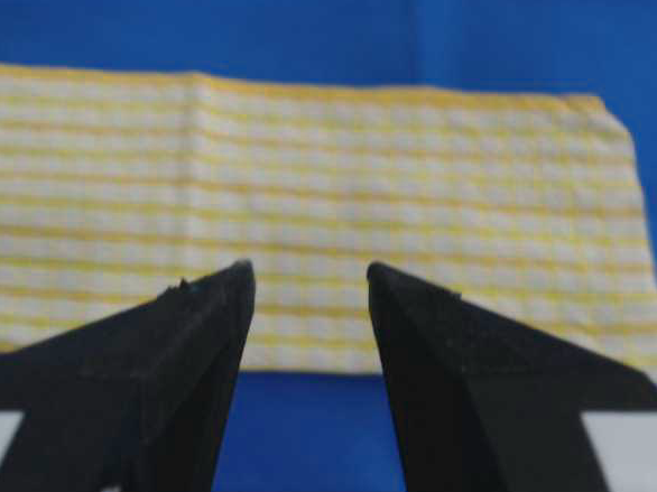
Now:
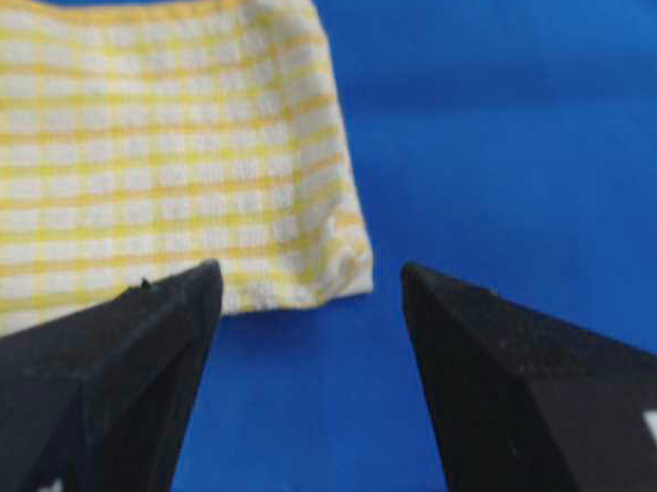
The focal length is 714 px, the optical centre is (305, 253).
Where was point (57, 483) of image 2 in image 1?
on the gripper
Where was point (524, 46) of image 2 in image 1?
out of view
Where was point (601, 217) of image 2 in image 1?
out of view
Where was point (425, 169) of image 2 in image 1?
out of view
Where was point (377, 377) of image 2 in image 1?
hidden
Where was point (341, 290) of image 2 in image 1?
hidden
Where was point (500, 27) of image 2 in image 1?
out of view
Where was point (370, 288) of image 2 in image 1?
hidden
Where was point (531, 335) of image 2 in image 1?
on the gripper
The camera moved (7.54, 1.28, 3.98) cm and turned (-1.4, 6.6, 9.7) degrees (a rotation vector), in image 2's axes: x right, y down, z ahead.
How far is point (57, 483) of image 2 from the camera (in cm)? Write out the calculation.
Same point in image 1: it moves with the camera, so can't triangulate
Depth by eye ≈ 8.7 cm
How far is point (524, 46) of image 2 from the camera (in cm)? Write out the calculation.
Same point in image 1: out of view, so can't triangulate
Depth by eye ≈ 31.4 cm
